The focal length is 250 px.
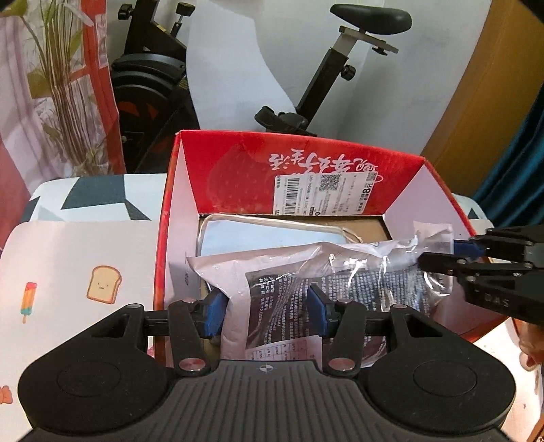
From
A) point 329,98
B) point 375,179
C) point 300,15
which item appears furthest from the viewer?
point 329,98

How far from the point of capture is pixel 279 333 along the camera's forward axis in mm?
152

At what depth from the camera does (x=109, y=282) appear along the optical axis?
0.24m

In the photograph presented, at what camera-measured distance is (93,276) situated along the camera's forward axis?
241mm

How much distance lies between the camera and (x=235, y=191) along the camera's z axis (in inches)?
11.11

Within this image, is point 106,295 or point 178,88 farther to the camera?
point 178,88

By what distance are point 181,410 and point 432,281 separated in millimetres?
244

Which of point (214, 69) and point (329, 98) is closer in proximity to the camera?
point (214, 69)

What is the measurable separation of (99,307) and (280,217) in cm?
24.7

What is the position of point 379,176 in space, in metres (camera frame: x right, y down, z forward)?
(0.142, -0.068, 0.295)

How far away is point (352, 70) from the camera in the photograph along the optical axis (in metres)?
0.66

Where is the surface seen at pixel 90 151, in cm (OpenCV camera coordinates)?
(-41.0, -18.0, 46.5)

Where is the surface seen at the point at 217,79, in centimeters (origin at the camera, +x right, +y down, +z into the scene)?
(-14.3, -43.0, 62.7)

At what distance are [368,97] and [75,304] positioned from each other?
112.0 centimetres

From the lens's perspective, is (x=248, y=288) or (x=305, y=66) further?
(x=305, y=66)

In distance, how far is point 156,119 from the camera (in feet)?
2.28

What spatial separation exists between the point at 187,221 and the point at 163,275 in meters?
0.10

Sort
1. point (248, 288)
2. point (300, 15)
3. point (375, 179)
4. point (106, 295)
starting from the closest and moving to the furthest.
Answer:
point (248, 288)
point (106, 295)
point (375, 179)
point (300, 15)

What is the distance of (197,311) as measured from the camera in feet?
0.33

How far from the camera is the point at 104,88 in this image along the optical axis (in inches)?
18.32

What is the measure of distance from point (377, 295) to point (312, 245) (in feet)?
0.22

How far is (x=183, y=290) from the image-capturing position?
165mm

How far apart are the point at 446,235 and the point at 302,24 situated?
0.95 meters
